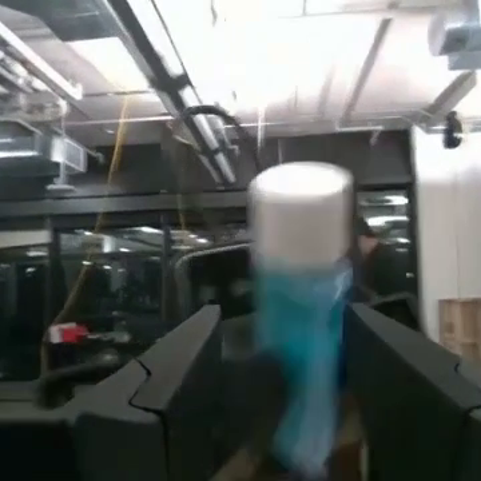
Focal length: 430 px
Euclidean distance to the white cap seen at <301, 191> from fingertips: 3 cm
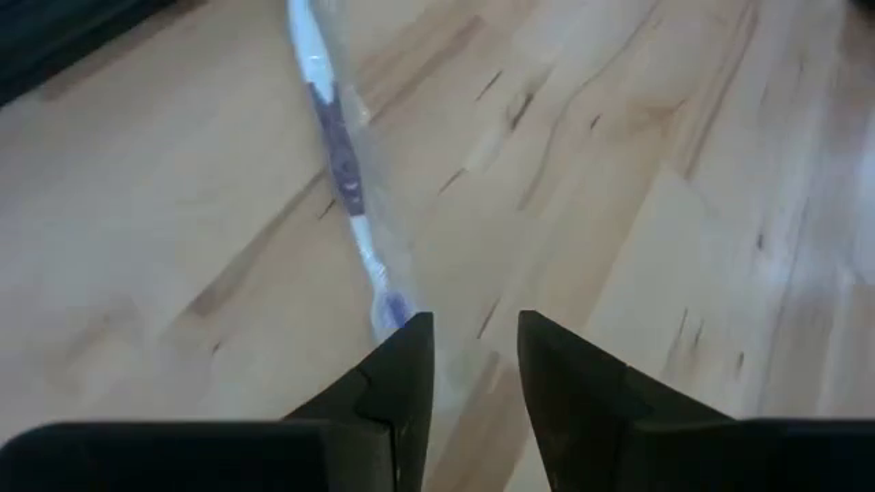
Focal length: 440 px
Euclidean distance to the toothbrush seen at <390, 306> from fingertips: 7 cm
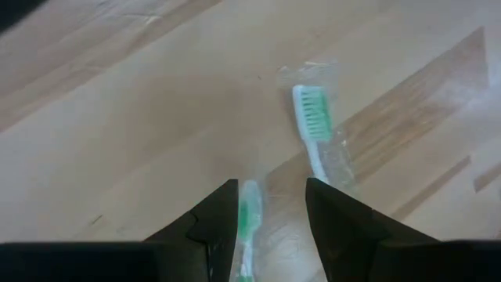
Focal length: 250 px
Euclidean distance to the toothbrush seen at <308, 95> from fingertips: 6 cm
